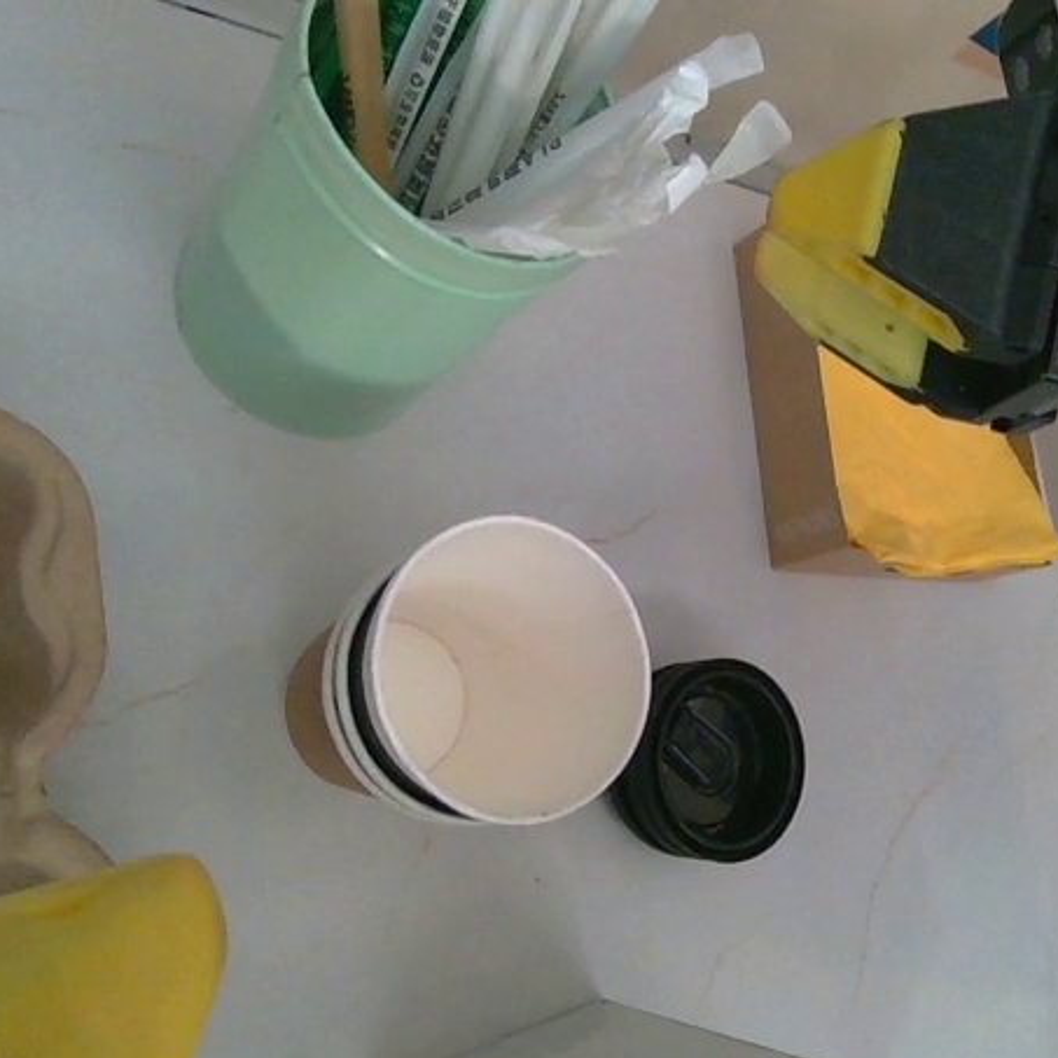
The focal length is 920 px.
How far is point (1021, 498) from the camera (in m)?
0.61
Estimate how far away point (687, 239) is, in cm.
53.9
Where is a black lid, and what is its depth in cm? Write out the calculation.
Position in the image: (711, 788)
Edge pixels: (683, 856), (754, 666)
Apparent size = √((754 − 683)² + (856 − 666)²) = 203 px
Real size ≈ 9.1 cm
Depth = focal length × real size ÷ apparent size = 920 × 9.1 ÷ 203 = 41.2 cm
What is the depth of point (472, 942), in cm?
37.0
